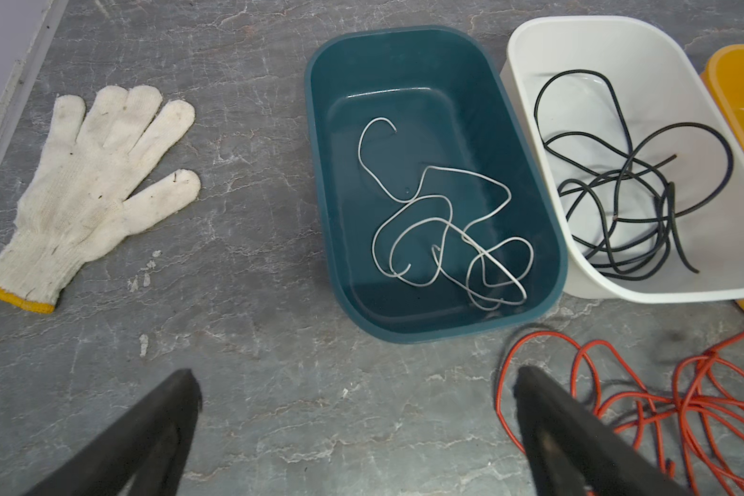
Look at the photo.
**Question:** Is the white bin near x=567, y=42 or the white knit glove near x=77, y=216 located farther from the gripper's fingertips?
**Answer:** white bin

**Question:** Which direction, right or left, gets the white knit glove near x=77, y=216 over to the teal bin near x=415, y=76?
**Answer:** right

**Question:** Considering only the vertical axis of the image, is the teal bin near x=415, y=76 down or up from the white knit glove near x=77, y=216?
**Answer:** up

